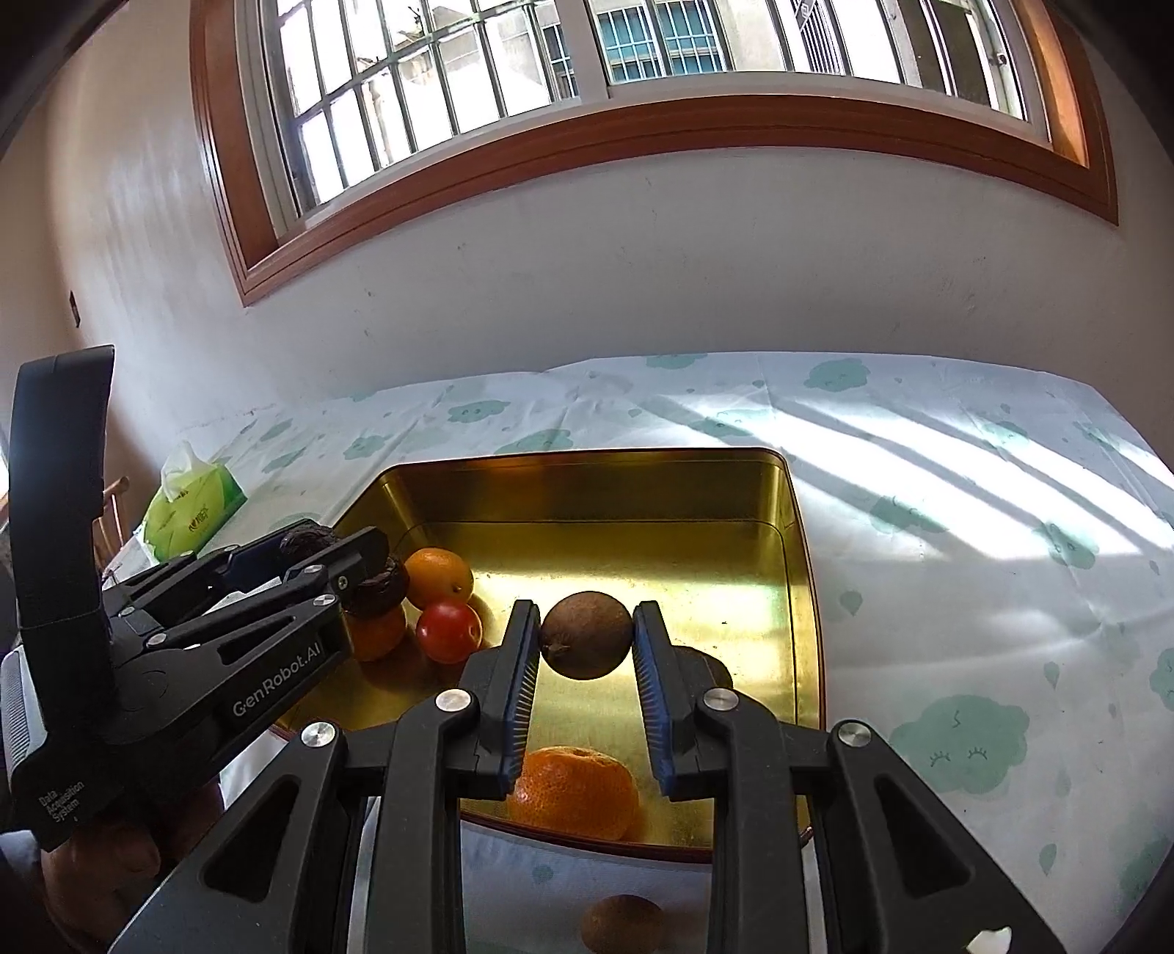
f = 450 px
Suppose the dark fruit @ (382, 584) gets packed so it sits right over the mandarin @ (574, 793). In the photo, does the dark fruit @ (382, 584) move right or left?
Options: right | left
right
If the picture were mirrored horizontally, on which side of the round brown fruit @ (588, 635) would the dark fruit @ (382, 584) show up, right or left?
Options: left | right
right
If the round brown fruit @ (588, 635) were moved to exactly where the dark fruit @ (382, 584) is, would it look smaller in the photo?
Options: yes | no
yes
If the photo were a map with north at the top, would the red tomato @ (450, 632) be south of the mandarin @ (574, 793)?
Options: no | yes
no
